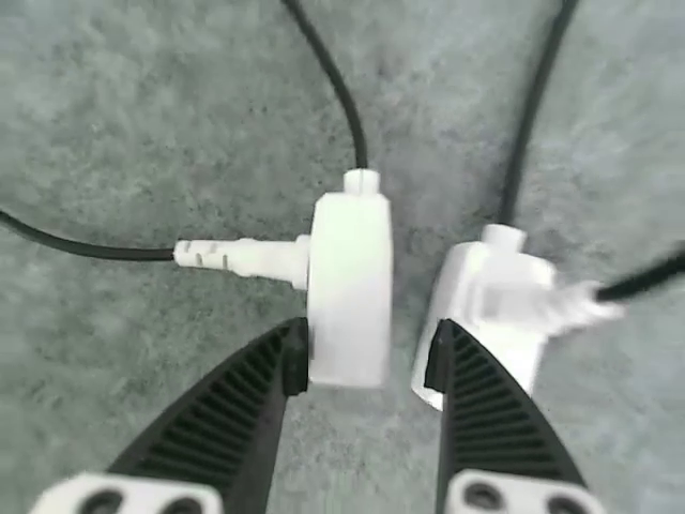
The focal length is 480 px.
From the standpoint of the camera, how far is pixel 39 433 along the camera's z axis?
0.14 m

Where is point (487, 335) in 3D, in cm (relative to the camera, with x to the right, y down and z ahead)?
(4.3, 2.4, 14.0)

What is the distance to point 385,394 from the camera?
0.511 feet

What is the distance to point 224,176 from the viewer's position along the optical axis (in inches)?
5.81

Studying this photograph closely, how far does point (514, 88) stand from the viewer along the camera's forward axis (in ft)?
0.53

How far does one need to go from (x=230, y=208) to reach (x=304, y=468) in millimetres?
84

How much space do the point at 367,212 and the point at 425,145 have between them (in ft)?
0.14

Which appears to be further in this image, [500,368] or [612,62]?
[612,62]

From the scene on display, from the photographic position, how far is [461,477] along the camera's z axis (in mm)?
76

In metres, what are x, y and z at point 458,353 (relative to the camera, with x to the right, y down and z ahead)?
(0.028, 0.024, 0.113)

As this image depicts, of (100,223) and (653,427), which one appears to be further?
(653,427)

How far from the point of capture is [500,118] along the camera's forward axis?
0.16 metres

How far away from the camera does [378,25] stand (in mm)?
154

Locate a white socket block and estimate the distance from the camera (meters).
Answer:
(348, 278), 0.129 meters

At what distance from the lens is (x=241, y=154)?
0.486 feet

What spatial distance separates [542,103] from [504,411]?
112mm

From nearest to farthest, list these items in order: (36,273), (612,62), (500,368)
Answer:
(500,368), (36,273), (612,62)

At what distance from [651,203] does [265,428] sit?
0.502ft
